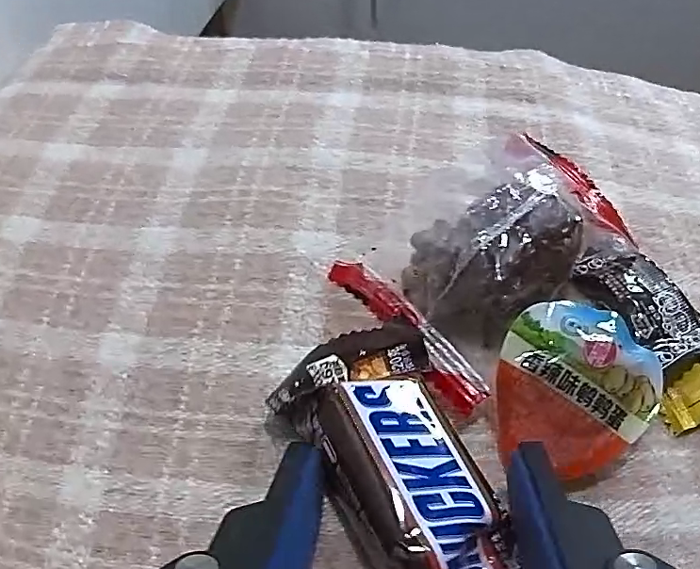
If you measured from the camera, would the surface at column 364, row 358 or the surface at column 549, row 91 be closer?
surface at column 364, row 358

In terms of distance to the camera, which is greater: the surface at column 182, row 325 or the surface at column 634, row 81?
surface at column 634, row 81

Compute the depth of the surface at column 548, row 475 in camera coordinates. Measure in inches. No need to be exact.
4

